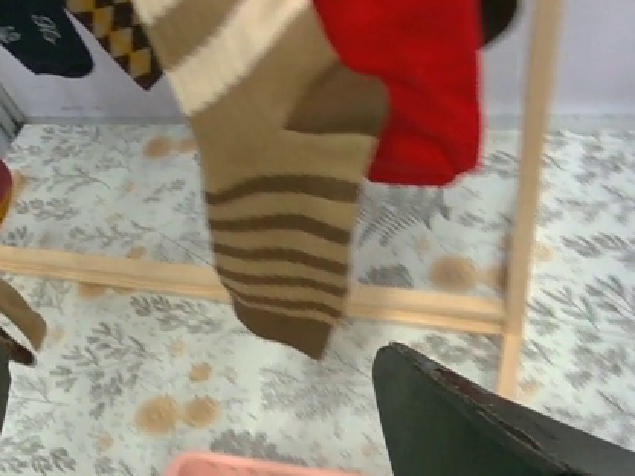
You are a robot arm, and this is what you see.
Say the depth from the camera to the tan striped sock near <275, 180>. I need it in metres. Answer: 0.310 metres from the camera.
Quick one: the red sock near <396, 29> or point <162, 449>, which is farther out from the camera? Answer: Looks like point <162, 449>.
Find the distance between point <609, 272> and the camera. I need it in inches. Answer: Looks like 23.0 inches.
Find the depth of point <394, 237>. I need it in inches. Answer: 25.3 inches.
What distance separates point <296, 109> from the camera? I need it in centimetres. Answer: Depth: 29.9 centimetres.
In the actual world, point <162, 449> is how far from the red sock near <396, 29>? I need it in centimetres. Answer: Somewhere around 40.0 centimetres.
